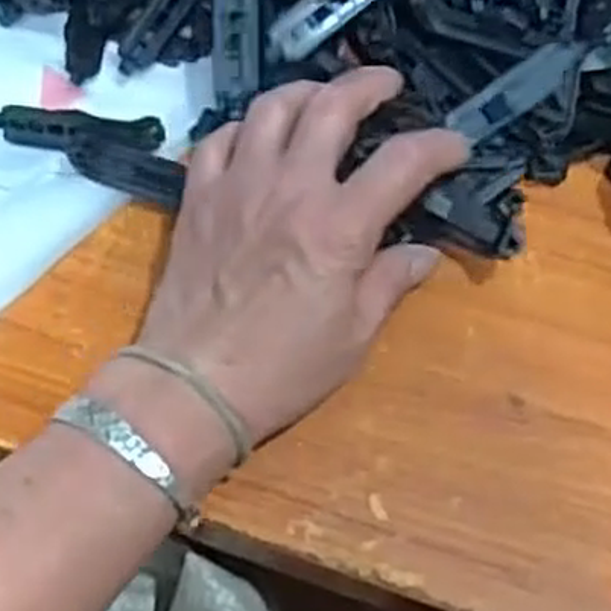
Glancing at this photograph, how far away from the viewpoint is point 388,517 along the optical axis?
403 mm

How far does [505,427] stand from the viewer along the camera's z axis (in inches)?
16.57

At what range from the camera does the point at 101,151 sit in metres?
0.450

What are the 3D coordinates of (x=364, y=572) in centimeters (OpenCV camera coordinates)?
(2.1, 9.5, 39.5)

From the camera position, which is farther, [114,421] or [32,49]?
[32,49]

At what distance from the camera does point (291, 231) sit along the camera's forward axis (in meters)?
0.381

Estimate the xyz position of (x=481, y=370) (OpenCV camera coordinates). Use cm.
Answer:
(7.0, 2.5, 43.1)

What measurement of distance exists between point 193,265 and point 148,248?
2.41 inches

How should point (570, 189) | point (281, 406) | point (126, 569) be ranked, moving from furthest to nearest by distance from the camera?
point (570, 189), point (281, 406), point (126, 569)

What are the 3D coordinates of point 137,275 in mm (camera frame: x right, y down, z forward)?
(-70, -13, 446)

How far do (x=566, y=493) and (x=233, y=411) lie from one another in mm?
136

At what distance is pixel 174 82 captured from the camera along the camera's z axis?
490mm

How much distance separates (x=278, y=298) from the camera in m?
0.378

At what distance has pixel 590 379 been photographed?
434 millimetres

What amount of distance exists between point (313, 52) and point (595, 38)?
13.6 centimetres

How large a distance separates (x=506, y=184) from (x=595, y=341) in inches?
2.98

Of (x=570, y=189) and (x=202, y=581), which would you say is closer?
(x=202, y=581)

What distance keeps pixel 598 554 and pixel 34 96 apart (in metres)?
0.307

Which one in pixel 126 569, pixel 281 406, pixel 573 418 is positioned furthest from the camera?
pixel 573 418

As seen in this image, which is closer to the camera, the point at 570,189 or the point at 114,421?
the point at 114,421

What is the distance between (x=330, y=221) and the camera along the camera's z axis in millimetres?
382

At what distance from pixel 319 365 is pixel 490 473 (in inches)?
3.21

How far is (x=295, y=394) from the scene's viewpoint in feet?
1.257
